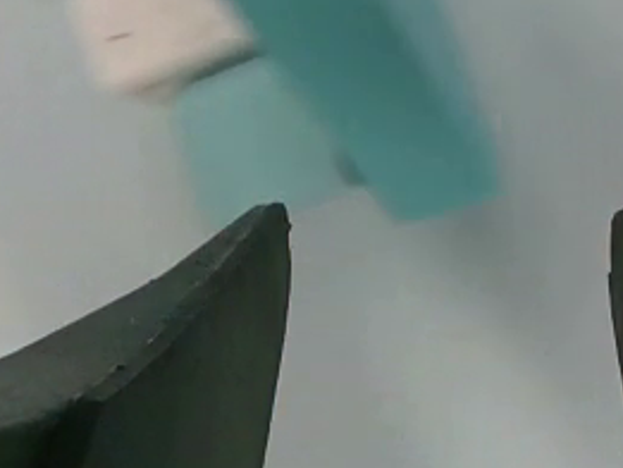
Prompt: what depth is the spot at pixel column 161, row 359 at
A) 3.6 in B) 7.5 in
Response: A)

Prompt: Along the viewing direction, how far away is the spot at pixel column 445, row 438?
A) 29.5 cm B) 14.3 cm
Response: A)

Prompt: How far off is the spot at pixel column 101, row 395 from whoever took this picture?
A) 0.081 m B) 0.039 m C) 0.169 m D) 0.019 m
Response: A)

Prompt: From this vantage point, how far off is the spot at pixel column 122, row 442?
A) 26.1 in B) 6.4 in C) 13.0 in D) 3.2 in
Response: D)

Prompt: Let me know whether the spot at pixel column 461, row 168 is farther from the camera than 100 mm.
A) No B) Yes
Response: B)

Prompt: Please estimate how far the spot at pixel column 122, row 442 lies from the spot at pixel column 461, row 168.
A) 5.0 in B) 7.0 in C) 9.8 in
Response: B)

